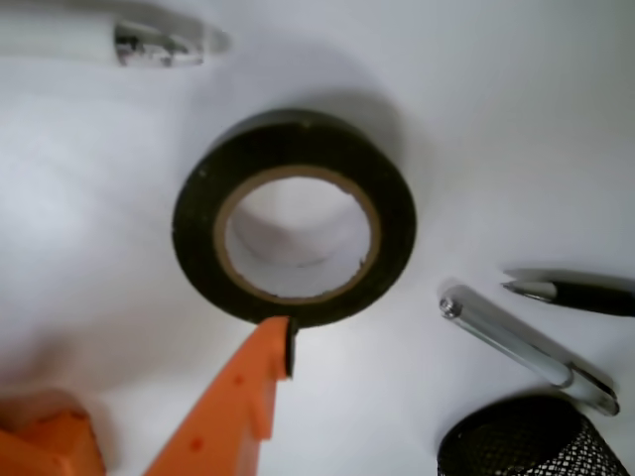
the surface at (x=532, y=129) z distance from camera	0.10 m
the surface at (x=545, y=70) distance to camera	0.09 m
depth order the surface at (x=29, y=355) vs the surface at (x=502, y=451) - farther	the surface at (x=502, y=451)
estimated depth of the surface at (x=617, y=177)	0.11 m
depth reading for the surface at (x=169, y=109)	0.08 m
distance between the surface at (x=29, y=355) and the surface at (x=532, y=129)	0.18 m
